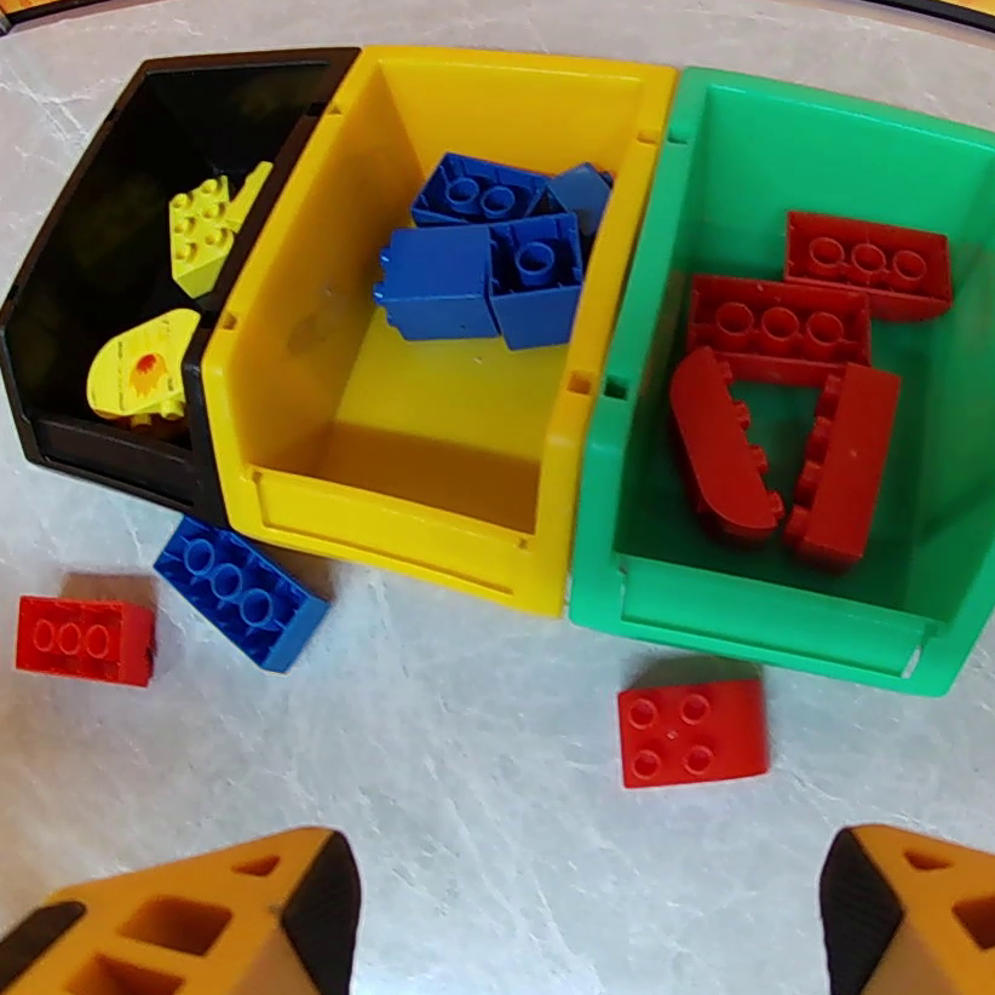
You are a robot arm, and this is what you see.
Q1. If an object sitting exactly at the photo's centre swapped places with the blue brick at 214,568, which way would the blue brick at 214,568 move, right or left?
A1. Right

Q2. Suppose someone pokes the blue brick at 214,568 so it slides left in the picture; does it go away from the centre or toward the centre of the frame?
A2. Away from the centre

